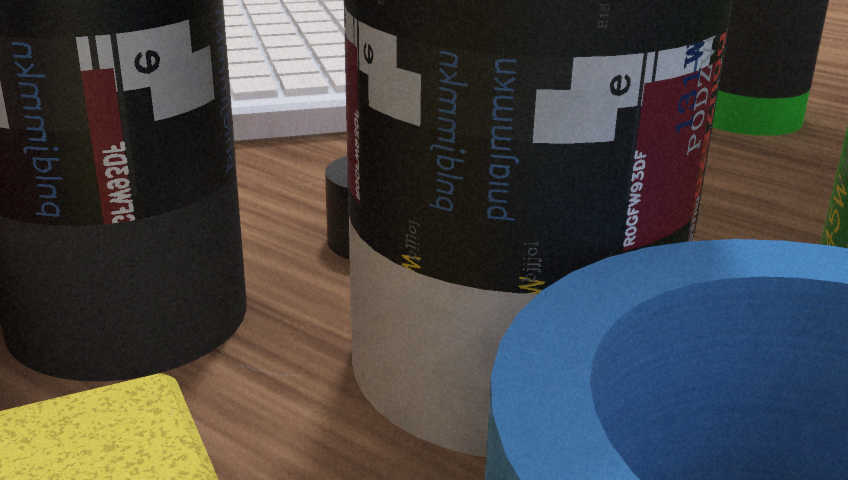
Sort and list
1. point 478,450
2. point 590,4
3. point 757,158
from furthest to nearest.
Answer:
point 757,158, point 478,450, point 590,4

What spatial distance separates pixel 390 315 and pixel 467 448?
0.032 metres

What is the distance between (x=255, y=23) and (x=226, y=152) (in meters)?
0.232

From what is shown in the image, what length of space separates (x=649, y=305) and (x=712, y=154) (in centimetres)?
20.2

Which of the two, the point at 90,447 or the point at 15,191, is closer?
the point at 90,447

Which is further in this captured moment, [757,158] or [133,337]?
[757,158]

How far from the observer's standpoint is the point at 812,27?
0.353 meters

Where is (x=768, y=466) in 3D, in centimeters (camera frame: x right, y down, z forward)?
(6.8, 4.5, 19.0)

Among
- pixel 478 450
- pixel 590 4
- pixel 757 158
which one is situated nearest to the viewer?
pixel 590 4

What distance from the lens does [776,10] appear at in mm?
347

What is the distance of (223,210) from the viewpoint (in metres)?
0.224

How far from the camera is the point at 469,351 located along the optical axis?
0.620ft

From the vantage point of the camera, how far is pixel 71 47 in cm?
18.6

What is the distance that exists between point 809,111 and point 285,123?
213 millimetres

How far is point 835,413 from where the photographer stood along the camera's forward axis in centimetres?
18.1

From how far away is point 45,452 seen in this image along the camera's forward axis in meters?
0.157

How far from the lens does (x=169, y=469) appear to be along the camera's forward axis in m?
0.154

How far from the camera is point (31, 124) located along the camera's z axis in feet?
0.630

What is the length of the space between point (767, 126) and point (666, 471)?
21.6 cm

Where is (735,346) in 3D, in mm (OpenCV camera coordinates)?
(58, 20, 178)

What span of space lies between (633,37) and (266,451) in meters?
0.111

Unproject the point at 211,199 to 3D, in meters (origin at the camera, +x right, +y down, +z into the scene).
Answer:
(-0.048, -0.009, 0.218)

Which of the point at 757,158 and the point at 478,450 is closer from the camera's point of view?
the point at 478,450
